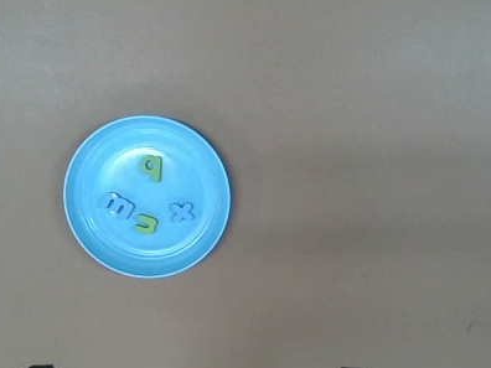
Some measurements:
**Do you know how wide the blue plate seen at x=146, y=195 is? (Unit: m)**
0.199m, roughly.

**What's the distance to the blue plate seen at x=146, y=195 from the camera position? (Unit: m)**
Somewhere near 0.595m.

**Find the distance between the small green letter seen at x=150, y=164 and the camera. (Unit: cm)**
Looks like 58.8cm.

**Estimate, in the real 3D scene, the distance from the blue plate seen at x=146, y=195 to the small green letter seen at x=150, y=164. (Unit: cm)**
Close to 3.9cm.

